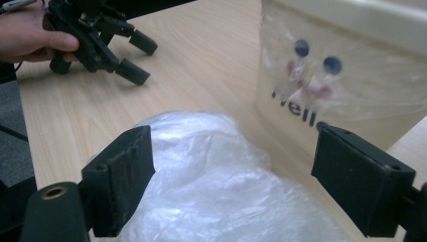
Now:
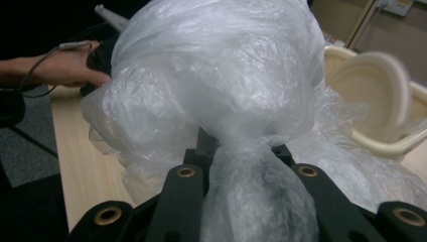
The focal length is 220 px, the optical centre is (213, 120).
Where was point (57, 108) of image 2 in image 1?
[26, 90]
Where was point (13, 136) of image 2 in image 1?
[17, 141]
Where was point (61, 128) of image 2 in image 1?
[32, 111]
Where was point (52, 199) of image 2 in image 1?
hidden
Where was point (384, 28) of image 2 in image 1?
out of view
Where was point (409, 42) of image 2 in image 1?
out of view
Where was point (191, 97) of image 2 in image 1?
out of view
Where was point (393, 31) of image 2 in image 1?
out of view
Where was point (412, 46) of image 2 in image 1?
out of view
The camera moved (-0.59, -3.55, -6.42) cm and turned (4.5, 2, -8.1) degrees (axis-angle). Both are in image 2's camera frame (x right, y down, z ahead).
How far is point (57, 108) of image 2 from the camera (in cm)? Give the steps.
In image 1: (26, 90)
Lens distortion: small
Corrected for the turn = (26, 90) rotated by (-4.5, -2, 8.1) degrees = (20, 80)
Shift in x = 20 − 57 = -37 px
Pixels from centre = 20 − 213 = -193 px
Depth = (focal length × move right − pixels from centre × move ahead) ÷ shift = (220 × (-0.59) − (-193) × (-6.42)) ÷ (-37) = (-129.8 − 1239.06) ÷ (-37) = -1368.86 ÷ (-37) = 37.0 cm
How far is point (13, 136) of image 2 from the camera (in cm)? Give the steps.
In image 1: (17, 141)
Lens distortion: small
Corrected for the turn = (17, 141) rotated by (-4.5, -2, 8.1) degrees = (-1, 130)
Shift in x = -1 − 13 = -14 px
Pixels from centre = -1 − 213 = -214 px
Depth = (focal length × move right − pixels from centre × move ahead) ÷ shift = (220 × (-0.59) − (-214) × (-6.42)) ÷ (-14) = (-129.8 − 1373.88) ÷ (-14) = -1503.68 ÷ (-14) = 107.4 cm
